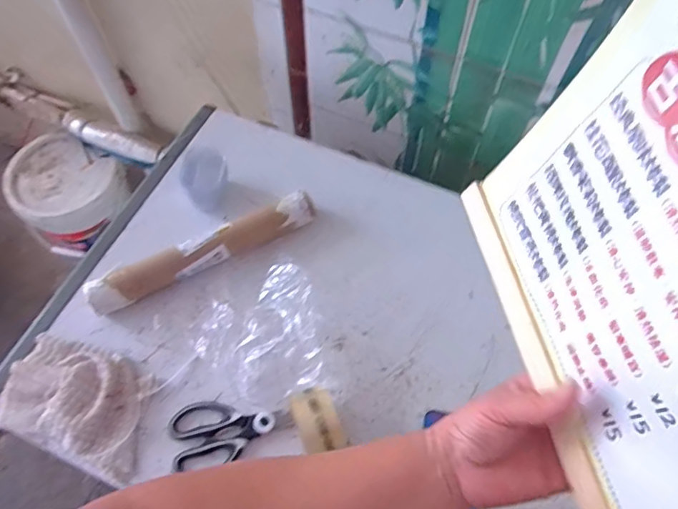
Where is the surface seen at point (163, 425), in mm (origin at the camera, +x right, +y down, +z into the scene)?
(-211, 205, 641)

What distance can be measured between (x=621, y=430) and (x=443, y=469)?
0.397 feet

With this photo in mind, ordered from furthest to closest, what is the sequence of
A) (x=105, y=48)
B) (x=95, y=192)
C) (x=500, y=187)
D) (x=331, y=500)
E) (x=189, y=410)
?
(x=95, y=192) → (x=105, y=48) → (x=189, y=410) → (x=500, y=187) → (x=331, y=500)

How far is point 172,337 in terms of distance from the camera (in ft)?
2.281

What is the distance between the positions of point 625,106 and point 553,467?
24.6 centimetres

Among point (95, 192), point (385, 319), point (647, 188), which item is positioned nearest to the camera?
point (647, 188)

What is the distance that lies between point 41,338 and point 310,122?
0.589 metres

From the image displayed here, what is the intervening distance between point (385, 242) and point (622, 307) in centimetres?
48.9

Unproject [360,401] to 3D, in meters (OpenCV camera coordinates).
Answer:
(0.026, 0.185, 0.671)

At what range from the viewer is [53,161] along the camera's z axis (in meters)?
1.383

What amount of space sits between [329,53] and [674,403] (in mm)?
712

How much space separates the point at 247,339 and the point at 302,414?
0.455ft

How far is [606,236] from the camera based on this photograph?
12.65 inches

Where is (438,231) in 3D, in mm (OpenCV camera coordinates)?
(149, -35, 801)

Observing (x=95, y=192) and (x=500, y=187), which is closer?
(x=500, y=187)

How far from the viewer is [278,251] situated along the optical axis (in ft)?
2.461

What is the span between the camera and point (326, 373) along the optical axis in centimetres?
67.8

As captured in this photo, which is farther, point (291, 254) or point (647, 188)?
point (291, 254)

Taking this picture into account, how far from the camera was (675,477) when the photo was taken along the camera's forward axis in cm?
30.2

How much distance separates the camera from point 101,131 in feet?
4.189

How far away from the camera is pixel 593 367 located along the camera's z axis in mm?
345

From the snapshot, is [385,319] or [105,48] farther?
[105,48]

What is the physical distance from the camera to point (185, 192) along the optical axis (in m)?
0.781
